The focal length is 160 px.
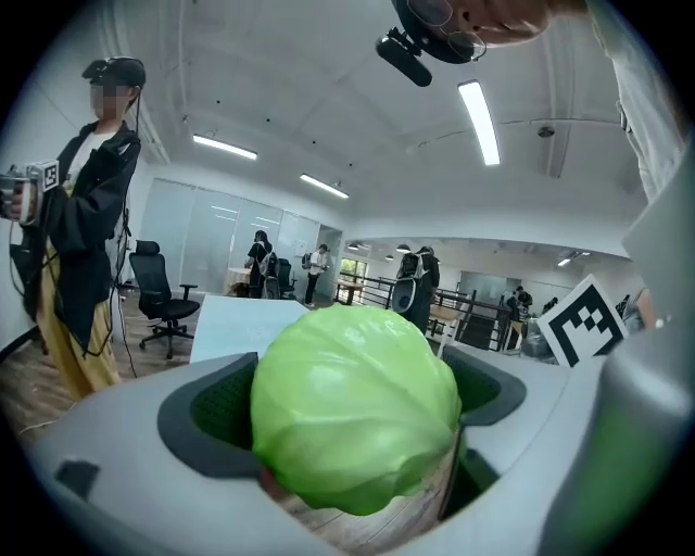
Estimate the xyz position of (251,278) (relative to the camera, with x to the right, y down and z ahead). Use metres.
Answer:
(-1.547, 0.016, 2.405)

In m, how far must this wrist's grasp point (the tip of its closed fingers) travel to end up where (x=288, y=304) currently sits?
1.352

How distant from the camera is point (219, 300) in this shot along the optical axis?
1.016 m

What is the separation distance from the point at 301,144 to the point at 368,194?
7.516 ft

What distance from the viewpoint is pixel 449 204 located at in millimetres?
2912

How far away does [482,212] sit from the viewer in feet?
8.021

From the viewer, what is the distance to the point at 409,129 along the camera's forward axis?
2.164 m

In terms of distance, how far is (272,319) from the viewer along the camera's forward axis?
3.104ft

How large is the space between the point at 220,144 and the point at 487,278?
19.976 ft

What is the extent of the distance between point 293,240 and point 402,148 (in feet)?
10.609

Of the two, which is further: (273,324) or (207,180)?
(207,180)

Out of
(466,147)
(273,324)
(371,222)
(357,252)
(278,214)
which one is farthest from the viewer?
(357,252)

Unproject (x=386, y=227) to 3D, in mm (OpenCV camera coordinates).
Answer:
(971, -1290, 4062)

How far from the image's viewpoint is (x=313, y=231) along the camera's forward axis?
4376 mm

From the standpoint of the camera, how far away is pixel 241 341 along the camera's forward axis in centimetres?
62.4

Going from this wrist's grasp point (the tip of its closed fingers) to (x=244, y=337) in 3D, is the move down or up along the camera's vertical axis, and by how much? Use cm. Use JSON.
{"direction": "down", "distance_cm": 22.4}

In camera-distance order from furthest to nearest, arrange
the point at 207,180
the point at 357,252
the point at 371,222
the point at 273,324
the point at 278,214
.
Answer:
the point at 357,252
the point at 371,222
the point at 278,214
the point at 207,180
the point at 273,324

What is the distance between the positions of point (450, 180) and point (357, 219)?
268.0 cm

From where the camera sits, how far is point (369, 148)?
2.824 m

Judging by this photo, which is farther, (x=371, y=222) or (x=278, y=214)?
(x=371, y=222)

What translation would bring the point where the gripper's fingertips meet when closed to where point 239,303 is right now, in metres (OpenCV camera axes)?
(-0.809, 0.138, 0.965)

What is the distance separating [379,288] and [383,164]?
306.4 cm

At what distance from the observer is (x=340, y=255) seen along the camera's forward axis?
16.660 feet

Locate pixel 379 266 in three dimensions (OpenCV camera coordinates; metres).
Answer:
(0.962, -0.338, 4.986)

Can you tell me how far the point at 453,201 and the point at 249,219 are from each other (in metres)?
4.376

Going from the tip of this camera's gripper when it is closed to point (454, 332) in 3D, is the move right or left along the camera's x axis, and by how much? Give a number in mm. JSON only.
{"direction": "right", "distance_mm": 1964}

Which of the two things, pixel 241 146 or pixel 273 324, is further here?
pixel 241 146
